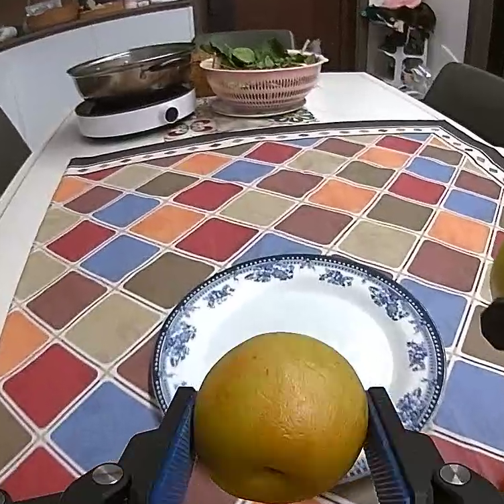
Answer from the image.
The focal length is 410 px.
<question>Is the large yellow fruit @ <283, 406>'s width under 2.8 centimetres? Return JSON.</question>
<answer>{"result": false}</answer>
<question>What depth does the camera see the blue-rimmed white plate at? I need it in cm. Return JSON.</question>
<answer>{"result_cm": 35.5}</answer>
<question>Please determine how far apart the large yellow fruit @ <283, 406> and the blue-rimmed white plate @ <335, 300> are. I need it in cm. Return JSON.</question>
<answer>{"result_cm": 26.8}</answer>
